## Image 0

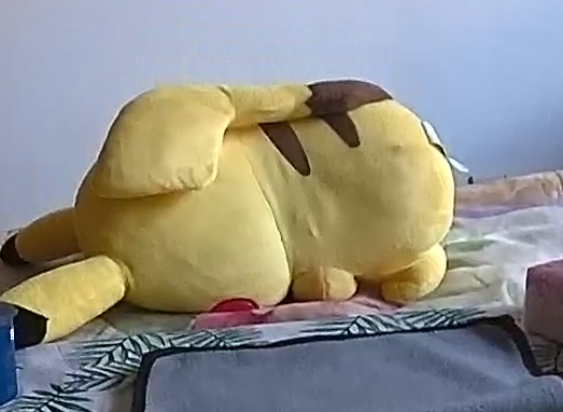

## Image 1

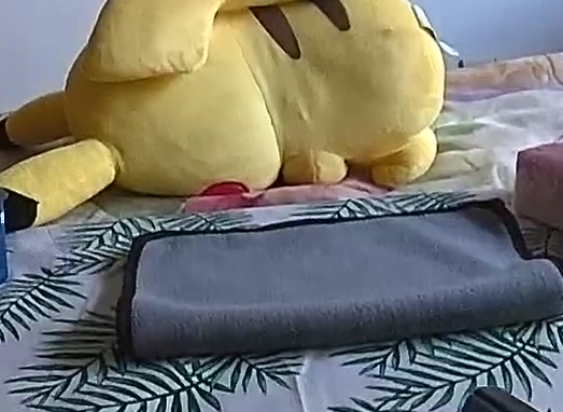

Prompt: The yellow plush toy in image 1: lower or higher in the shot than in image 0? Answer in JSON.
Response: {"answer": "higher"}

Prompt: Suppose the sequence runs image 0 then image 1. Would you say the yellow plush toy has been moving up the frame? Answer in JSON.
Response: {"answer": "yes"}

